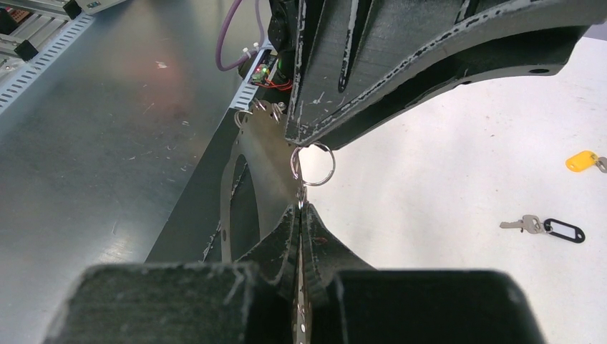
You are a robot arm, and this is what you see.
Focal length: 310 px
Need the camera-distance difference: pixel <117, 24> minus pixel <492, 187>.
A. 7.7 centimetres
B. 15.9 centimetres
B. 15.9 centimetres
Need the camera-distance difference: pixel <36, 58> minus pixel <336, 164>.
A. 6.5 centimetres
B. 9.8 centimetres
B. 9.8 centimetres
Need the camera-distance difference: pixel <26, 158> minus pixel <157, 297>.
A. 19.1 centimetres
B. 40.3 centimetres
B. 40.3 centimetres
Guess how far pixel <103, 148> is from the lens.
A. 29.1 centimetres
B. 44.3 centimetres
B. 44.3 centimetres
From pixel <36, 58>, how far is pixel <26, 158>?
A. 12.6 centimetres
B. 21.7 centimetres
B. 21.7 centimetres
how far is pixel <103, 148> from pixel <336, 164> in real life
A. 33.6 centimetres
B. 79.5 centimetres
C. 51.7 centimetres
A. 33.6 centimetres
